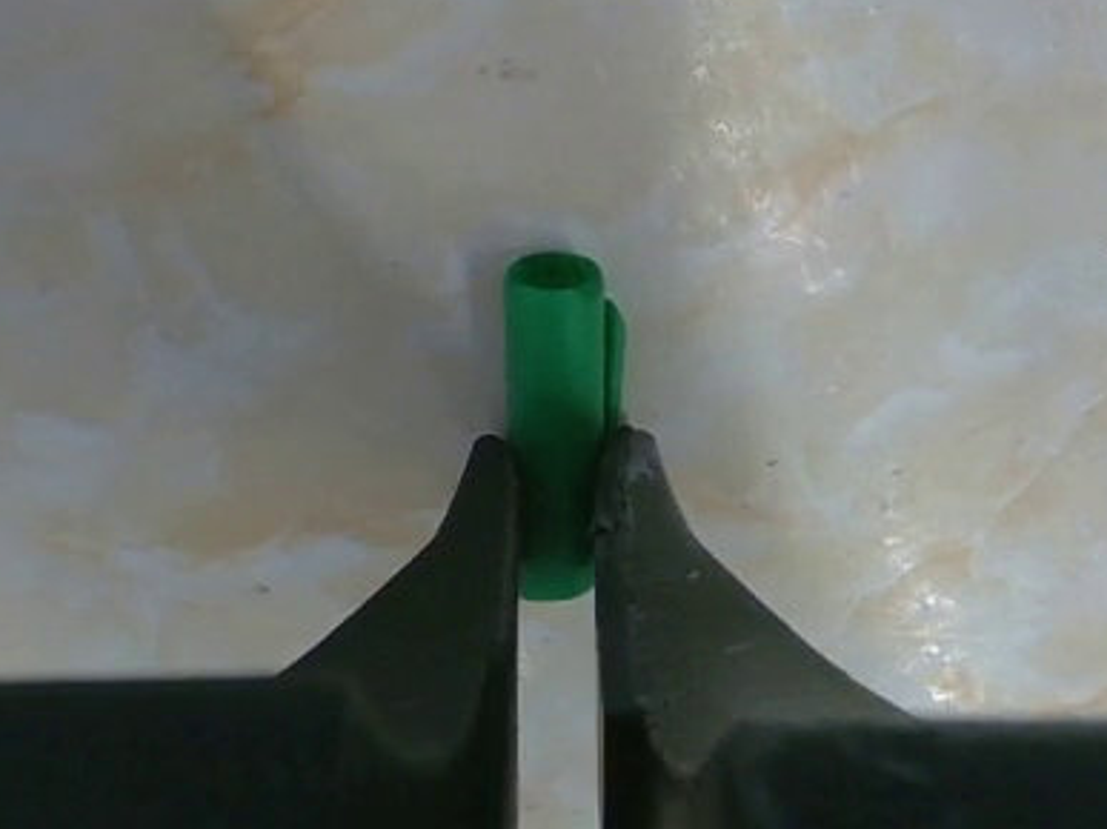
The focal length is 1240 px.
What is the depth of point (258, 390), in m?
0.147
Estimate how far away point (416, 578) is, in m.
0.098
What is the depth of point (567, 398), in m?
0.137
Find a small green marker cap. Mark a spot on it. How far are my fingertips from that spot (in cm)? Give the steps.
Where the fingertips would meet: pixel (571, 465), depth ≈ 14.9 cm
Small green marker cap: pixel (556, 421), depth ≈ 13.8 cm
Ahead = object depth − fingertip depth = 13.8 − 14.9 = -1.1 cm
Right of the fingertips ≈ -0.2 cm
Down from the fingertips ≈ -0.6 cm
Straight-line distance = √(ahead² + right² + down²) = √((-1.1)² + (-0.2)² + (-0.6)²) = 1.3 cm
